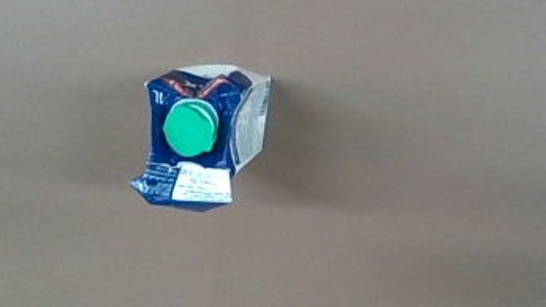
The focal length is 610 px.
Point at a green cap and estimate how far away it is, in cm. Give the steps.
Pixel: (193, 121)
Edge pixels: (190, 98), (190, 157)
Apparent size = 157 − 98 = 59 px
Actual size ≈ 3.4 cm
Depth = focal length × actual size / apparent size = 610 × 3.4 / 59 = 35.2 cm
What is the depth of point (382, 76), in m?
0.56
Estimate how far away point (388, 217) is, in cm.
58.2
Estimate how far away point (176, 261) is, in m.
0.59
